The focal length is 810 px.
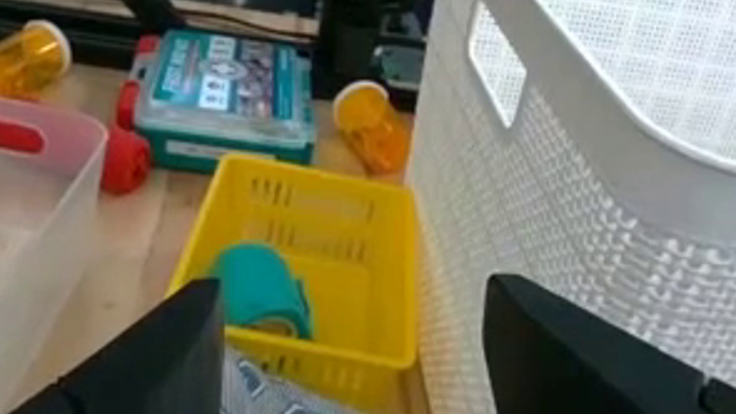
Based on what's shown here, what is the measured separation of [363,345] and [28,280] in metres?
0.177

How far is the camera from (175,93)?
21.75 inches

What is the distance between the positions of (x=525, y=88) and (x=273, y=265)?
6.59 inches

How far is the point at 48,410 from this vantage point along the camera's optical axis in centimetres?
6.7

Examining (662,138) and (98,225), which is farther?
(98,225)

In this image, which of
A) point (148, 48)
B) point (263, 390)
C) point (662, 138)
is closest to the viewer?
point (662, 138)

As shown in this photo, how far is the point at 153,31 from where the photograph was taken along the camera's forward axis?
66.4 centimetres

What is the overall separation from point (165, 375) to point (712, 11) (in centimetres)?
49.4

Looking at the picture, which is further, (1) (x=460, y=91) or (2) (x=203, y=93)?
(2) (x=203, y=93)

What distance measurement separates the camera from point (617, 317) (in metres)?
0.244

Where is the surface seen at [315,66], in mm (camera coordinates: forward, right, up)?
(688, -46, 120)

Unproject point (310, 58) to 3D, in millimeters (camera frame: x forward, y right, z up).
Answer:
(690, -51, 126)

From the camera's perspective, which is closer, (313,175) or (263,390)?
(263,390)

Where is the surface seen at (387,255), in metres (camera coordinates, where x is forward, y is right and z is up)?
(0.472, 0.010, -0.028)

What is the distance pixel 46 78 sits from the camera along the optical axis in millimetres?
604

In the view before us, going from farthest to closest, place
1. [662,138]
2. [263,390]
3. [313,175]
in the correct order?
[313,175] → [263,390] → [662,138]

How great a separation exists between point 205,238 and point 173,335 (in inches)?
13.83

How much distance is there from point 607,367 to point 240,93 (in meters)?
0.515

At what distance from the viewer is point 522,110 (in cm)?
30.6

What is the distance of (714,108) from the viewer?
1.722ft

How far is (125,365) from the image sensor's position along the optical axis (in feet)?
0.251

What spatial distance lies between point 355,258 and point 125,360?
1.373 ft

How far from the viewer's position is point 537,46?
291 mm
